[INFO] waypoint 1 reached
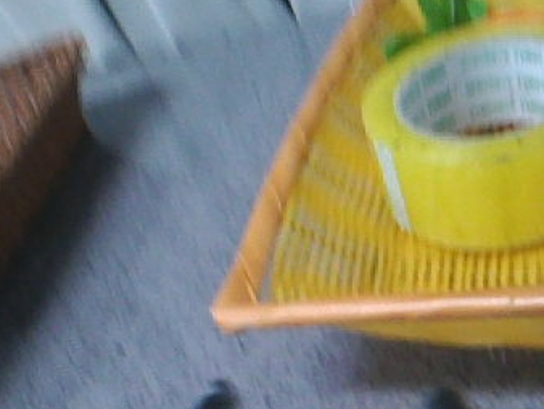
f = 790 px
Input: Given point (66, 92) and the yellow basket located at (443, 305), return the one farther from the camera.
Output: point (66, 92)
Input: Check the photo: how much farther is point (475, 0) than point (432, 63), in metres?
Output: 0.072
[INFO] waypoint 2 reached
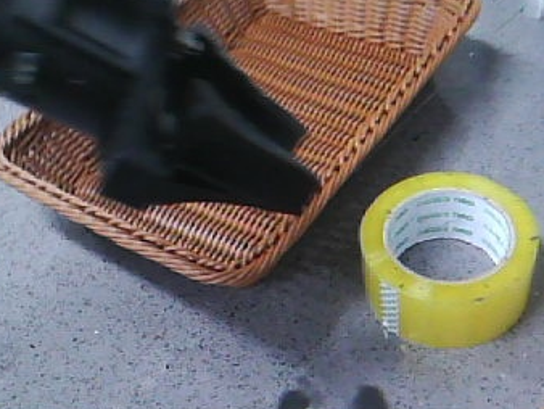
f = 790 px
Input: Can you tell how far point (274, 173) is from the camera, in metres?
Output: 0.346
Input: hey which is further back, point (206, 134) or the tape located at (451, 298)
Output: tape located at (451, 298)
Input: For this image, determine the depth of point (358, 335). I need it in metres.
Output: 0.505
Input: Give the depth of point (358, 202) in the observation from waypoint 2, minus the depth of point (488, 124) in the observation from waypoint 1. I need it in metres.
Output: 0.205
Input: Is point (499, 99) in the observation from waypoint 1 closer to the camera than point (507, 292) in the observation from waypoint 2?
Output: yes
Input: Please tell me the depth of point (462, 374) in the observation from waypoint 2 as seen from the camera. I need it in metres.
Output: 0.474
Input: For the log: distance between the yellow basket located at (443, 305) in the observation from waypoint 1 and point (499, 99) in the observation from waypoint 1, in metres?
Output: 0.170
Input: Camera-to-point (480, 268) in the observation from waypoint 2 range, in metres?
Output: 0.528
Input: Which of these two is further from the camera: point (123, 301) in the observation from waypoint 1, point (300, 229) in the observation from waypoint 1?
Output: point (123, 301) in the observation from waypoint 1
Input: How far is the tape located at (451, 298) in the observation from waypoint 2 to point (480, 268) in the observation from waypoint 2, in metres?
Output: 0.079
